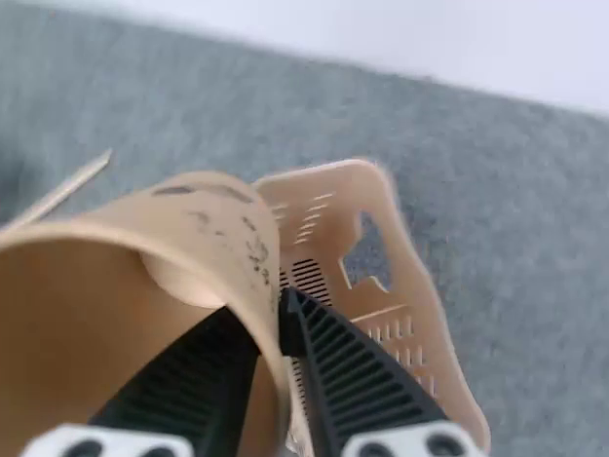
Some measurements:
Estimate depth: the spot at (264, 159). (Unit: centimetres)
39.7 centimetres.

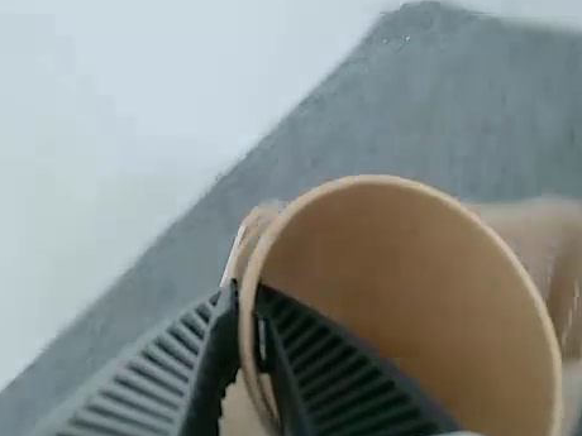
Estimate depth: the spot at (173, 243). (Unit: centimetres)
50.4 centimetres.

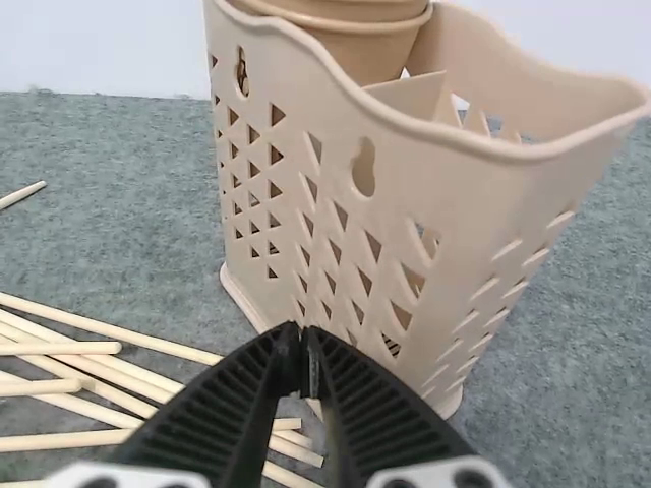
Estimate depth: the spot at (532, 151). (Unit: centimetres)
9.3 centimetres.

